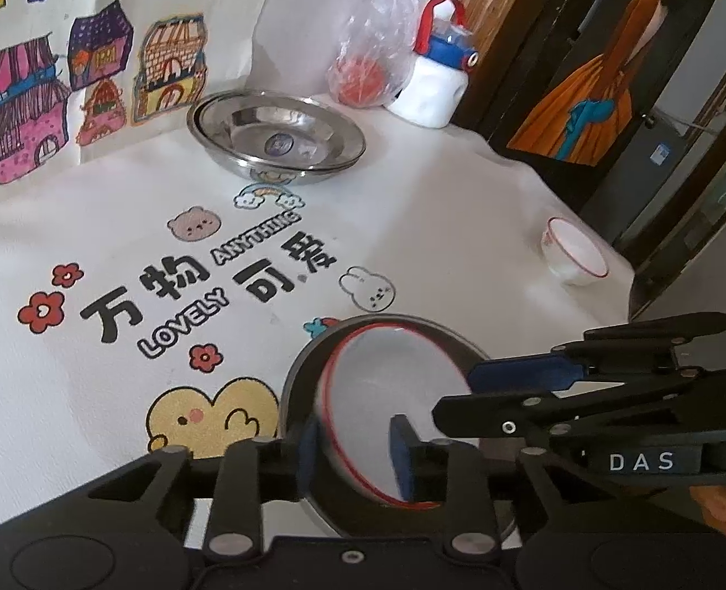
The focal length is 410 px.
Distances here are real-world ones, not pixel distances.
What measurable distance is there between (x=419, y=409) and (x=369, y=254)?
16.9 centimetres

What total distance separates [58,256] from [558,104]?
1070 millimetres

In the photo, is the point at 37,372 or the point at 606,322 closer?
the point at 37,372

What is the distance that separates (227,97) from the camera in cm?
37.1

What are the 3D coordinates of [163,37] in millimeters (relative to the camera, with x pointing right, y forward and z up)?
(-168, 276, 226)

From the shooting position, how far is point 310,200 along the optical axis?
34.8 cm

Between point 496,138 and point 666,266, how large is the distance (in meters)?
1.83

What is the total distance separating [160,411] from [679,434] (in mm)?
217

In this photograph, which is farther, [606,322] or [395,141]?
[395,141]

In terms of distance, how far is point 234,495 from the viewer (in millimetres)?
70

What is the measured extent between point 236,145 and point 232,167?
4.1cm

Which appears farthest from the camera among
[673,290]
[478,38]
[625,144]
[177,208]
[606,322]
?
[673,290]

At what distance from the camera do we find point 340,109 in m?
0.51

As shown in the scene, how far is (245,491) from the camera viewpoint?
72mm

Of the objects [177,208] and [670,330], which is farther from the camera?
[177,208]

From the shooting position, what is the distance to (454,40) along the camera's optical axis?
479mm

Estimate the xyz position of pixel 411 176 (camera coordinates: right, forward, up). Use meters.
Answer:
(0.054, 0.444, 0.131)

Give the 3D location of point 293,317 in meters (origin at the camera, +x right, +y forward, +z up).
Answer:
(-0.044, 0.258, -0.014)

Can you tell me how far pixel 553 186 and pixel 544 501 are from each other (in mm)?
1371

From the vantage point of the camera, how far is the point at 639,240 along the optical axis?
211.7cm

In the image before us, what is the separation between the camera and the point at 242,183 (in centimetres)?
33.3

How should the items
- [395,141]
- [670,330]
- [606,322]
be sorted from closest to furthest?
[670,330], [606,322], [395,141]

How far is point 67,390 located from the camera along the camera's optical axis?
17.1 centimetres
